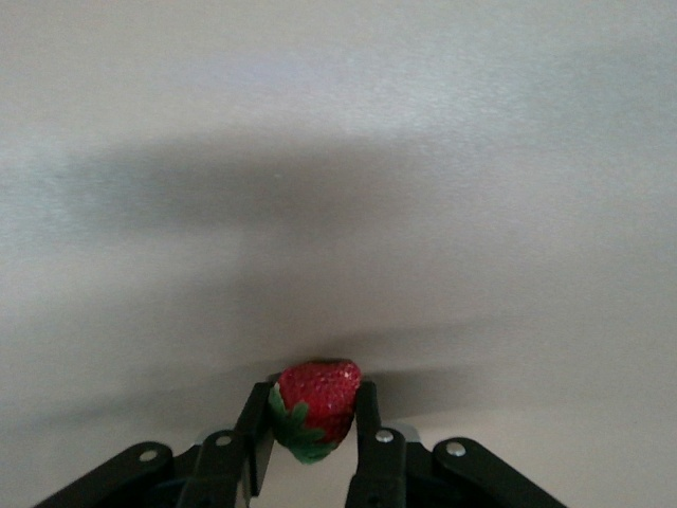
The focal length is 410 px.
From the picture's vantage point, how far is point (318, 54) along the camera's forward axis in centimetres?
12.9

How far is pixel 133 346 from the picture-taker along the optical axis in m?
0.154

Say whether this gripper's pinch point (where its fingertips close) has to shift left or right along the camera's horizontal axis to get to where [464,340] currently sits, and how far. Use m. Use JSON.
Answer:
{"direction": "right", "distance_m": 0.058}

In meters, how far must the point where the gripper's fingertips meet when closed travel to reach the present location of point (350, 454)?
0.027

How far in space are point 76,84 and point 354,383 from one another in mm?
137

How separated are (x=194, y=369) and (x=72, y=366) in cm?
4.7

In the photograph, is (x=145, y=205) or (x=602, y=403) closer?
(x=145, y=205)

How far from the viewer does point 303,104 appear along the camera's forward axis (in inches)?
5.24

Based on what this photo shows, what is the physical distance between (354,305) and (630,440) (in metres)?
0.130

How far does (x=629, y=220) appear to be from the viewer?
144 mm

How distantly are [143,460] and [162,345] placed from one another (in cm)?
5.5

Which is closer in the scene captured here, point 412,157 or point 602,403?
point 412,157

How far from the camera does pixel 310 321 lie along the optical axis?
0.501 feet

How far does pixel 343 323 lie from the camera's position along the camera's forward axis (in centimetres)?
15.3

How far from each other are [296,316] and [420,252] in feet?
0.168

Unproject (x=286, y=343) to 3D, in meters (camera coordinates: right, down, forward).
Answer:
(-0.021, 0.033, 0.155)

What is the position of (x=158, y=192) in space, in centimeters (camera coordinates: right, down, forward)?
(-6.3, -2.2, 14.0)

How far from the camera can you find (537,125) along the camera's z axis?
13.5 centimetres

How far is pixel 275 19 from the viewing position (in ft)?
0.416

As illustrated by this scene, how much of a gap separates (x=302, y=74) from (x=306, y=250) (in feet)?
0.191

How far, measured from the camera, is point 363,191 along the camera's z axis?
14.0 centimetres

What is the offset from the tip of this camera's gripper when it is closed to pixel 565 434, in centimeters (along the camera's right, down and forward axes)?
(10.3, 1.4, 0.3)

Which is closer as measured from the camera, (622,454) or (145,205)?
(145,205)

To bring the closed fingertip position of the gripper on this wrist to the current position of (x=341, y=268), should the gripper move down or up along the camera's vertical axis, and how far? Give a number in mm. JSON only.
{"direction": "up", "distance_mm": 55}

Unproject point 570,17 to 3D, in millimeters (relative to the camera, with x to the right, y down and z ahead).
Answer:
(72, -75, 127)
